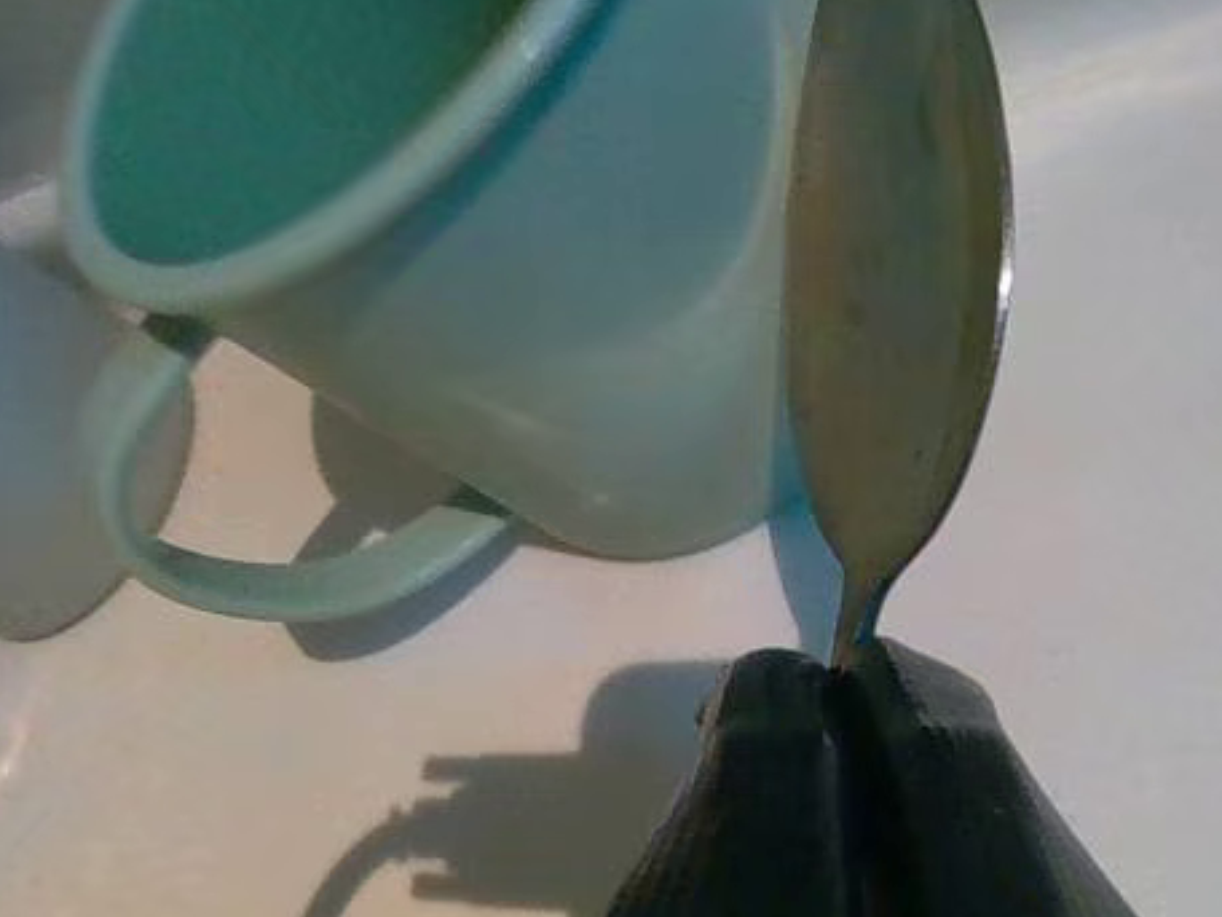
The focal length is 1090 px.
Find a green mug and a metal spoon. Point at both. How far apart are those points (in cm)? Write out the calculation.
Green mug: at (472, 191), depth ~ 9.9 cm
Metal spoon: at (901, 191), depth ~ 10.5 cm
Gap across the image ~ 4.0 cm
Depth gap = 10.5 - 9.9 = 0.6 cm
Distance = sqrt(gap across the image**2 + depth gap**2) = sqrt(4.0**2 + 0.6**2) = 4.0 cm
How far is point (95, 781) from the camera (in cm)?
21.8
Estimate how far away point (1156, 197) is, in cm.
15.2
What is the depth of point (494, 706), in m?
0.177
